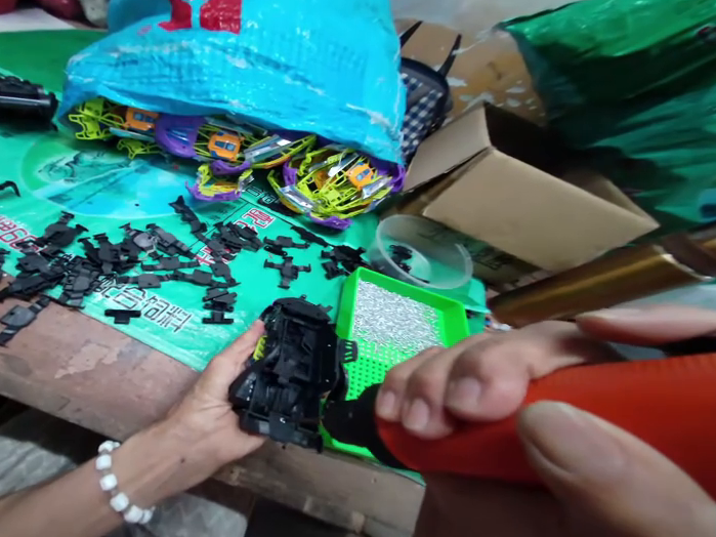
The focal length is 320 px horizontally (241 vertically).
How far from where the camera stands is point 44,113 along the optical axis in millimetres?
337

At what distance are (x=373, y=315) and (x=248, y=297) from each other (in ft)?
0.480

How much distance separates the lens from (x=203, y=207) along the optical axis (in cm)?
37.9

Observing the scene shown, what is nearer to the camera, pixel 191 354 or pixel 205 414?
pixel 205 414

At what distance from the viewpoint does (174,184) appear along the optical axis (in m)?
0.380

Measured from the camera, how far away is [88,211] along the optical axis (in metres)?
0.282

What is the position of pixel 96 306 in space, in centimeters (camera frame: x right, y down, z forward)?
(-22.5, 4.4, 22.7)

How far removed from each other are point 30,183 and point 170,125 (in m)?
0.184

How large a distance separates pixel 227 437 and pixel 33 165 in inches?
16.91

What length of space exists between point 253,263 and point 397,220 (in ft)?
0.814

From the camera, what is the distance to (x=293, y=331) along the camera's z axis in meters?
0.291

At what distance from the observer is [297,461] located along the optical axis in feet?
0.819

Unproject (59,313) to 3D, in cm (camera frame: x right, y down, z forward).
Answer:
(-24.7, 5.1, 20.6)

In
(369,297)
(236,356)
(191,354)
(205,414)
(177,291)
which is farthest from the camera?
(369,297)

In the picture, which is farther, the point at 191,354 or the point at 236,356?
the point at 191,354

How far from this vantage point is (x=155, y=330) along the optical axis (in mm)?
244

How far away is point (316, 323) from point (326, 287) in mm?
103

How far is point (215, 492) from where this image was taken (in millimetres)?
270

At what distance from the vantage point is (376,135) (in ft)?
1.515

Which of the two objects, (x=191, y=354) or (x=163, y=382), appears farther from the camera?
(x=191, y=354)

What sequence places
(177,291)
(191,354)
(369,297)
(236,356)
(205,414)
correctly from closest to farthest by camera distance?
(205,414), (236,356), (191,354), (177,291), (369,297)

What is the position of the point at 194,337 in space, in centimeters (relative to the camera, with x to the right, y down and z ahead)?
(-14.4, 8.4, 26.1)

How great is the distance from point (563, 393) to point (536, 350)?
0.049ft
